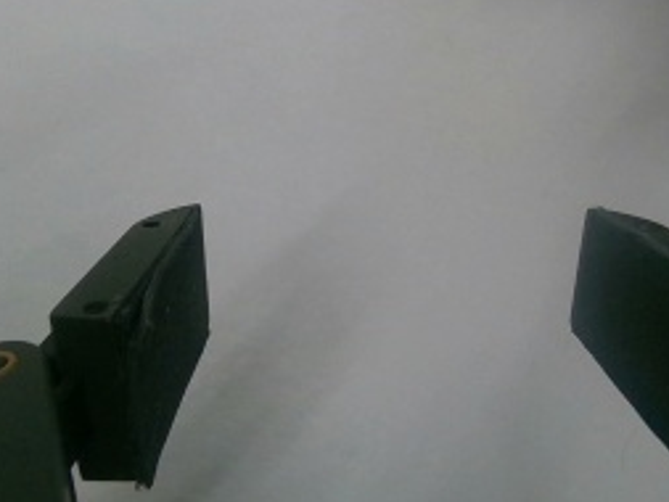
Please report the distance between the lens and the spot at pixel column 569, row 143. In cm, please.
Estimated at 21.3 centimeters.

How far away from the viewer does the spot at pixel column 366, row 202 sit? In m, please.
0.176 meters or so.

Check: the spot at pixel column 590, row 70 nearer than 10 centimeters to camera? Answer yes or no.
No

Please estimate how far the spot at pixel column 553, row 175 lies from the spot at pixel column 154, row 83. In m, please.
0.139 meters or so.

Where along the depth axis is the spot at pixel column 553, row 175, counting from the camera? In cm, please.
About 20.3 centimeters from the camera.

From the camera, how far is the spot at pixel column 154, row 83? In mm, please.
174 millimeters or so.

